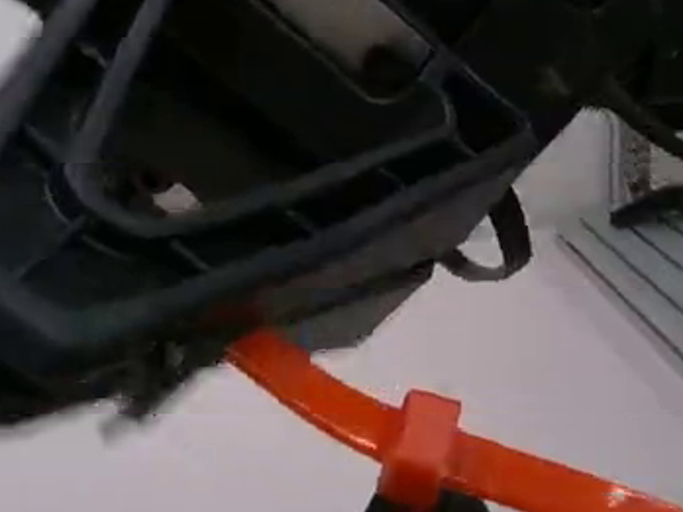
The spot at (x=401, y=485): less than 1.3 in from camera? no
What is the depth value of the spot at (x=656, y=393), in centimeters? It's about 60.0 cm away.
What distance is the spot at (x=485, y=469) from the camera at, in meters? It's roughly 0.077 m from the lens.
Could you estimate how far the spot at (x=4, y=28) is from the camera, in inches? It's roughly 30.7 in from the lens.
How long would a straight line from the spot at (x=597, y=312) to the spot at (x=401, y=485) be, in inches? It's about 27.4 in.
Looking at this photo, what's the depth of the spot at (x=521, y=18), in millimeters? Around 106 mm.
